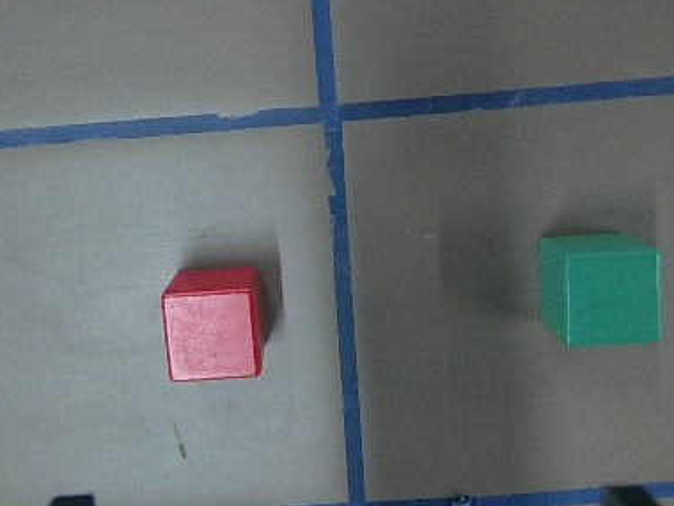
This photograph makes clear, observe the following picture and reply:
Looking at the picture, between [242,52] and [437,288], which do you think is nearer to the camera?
[242,52]

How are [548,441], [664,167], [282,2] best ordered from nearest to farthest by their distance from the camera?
[282,2]
[664,167]
[548,441]

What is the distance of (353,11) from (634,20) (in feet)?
0.495

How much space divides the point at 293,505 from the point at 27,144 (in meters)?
0.270

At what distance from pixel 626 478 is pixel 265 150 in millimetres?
296

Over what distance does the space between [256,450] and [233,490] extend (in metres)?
0.031

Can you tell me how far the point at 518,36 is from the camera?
0.453 metres

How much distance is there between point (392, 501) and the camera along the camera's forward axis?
522mm

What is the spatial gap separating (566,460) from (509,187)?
0.173 meters

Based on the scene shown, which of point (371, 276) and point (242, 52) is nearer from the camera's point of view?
point (242, 52)

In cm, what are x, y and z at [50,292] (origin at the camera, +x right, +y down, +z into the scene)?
(-16.9, 2.3, 48.3)

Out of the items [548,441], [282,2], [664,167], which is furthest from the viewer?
[548,441]

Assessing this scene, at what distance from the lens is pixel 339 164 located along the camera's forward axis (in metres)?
0.468

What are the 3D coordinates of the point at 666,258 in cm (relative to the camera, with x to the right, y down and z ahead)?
(18.7, 0.3, 48.7)

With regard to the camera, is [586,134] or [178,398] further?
[178,398]

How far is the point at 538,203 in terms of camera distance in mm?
477

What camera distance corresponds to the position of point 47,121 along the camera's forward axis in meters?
0.457

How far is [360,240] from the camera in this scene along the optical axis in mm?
480

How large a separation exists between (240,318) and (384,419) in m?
0.127

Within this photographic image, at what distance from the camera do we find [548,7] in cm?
44.9

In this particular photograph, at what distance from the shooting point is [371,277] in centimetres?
48.6

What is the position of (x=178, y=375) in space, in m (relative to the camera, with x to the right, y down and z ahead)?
(-0.084, 0.065, 0.440)

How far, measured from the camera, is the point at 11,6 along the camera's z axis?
0.439 meters
